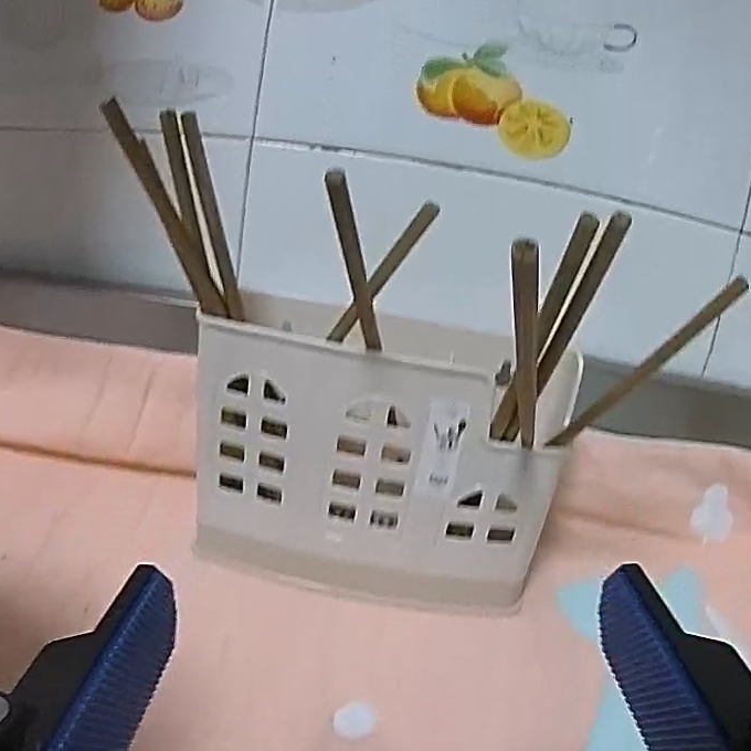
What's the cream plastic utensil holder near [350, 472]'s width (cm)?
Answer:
18.7 cm
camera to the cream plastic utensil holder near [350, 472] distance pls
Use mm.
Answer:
338 mm
